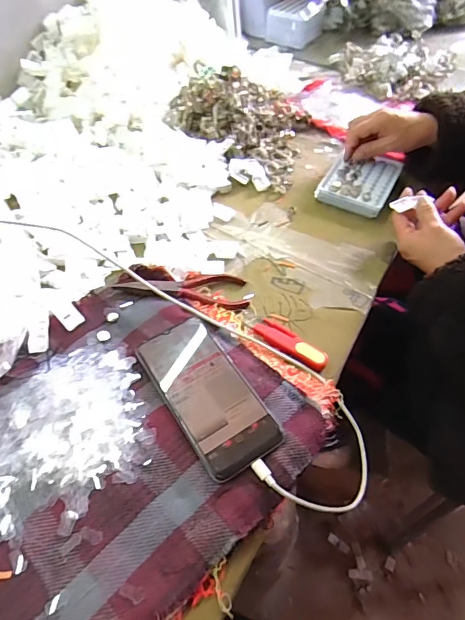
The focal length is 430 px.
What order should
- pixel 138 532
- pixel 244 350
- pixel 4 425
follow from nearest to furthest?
pixel 138 532 < pixel 4 425 < pixel 244 350

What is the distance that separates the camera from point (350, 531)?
1037 millimetres

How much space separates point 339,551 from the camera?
1.009 meters

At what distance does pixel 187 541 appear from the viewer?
0.336 metres

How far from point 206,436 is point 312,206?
38.8 centimetres

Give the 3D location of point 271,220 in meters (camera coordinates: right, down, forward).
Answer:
(0.054, -0.125, 0.602)

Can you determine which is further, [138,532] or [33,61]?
[33,61]

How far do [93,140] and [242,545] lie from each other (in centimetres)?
61.5

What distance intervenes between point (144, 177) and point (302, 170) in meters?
0.242

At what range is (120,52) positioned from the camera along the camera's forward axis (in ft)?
2.441

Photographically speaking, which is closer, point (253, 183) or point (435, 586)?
point (253, 183)

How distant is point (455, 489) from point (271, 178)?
0.532 meters

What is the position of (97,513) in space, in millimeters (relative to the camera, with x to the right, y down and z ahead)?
(-108, 163, 345)

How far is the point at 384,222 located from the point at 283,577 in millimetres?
812

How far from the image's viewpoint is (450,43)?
1131 mm

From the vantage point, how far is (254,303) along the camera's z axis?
0.504 metres

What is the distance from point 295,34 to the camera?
944mm

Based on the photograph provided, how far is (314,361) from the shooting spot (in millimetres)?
444

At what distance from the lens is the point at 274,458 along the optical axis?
37.4cm

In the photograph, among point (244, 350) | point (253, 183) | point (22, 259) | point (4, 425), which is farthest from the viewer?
point (253, 183)

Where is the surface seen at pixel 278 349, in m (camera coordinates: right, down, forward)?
(0.048, 0.042, 0.453)

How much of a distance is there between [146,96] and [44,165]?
0.218 m

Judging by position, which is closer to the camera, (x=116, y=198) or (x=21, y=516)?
(x=21, y=516)
